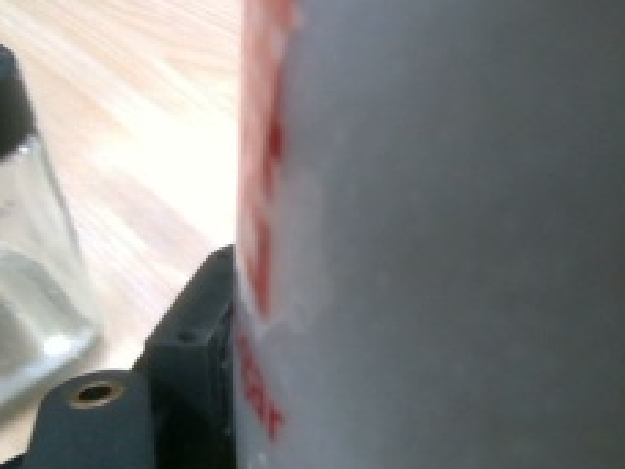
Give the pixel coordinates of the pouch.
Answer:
(612, 239)

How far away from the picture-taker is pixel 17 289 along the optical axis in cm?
14.7

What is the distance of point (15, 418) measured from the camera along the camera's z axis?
160 millimetres

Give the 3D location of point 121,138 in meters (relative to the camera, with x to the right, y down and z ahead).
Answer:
(-0.083, -0.042, 0.270)

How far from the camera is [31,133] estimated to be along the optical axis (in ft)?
0.437

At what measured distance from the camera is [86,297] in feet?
0.554

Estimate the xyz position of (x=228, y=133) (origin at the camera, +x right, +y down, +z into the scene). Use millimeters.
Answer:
(-37, -46, 275)

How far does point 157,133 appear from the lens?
274mm

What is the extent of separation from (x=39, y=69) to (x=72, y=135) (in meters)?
0.076

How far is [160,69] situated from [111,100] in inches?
1.48

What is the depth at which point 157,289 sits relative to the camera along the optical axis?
19.7cm

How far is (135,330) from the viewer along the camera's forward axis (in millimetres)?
183

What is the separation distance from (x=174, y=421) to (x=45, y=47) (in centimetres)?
32.4

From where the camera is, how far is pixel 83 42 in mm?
351
